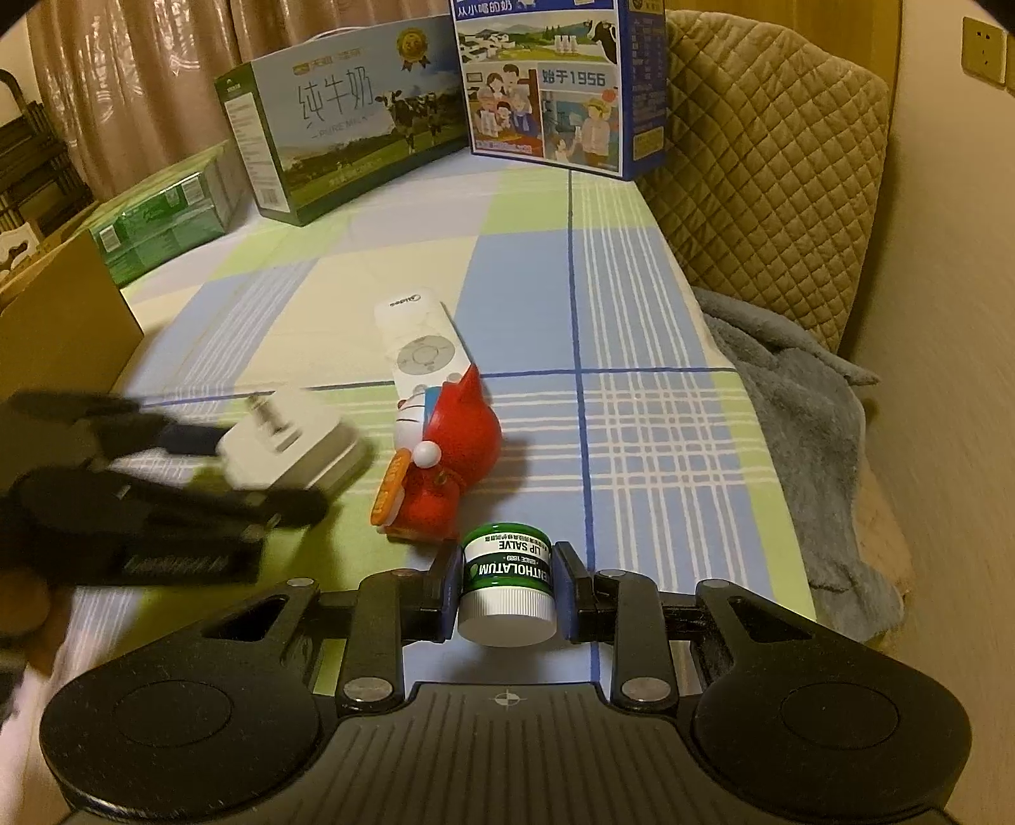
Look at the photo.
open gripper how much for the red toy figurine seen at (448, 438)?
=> About 4.0 cm.
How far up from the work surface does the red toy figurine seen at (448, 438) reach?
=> About 4.6 cm.
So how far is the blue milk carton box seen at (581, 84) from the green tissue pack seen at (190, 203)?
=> About 46.3 cm.
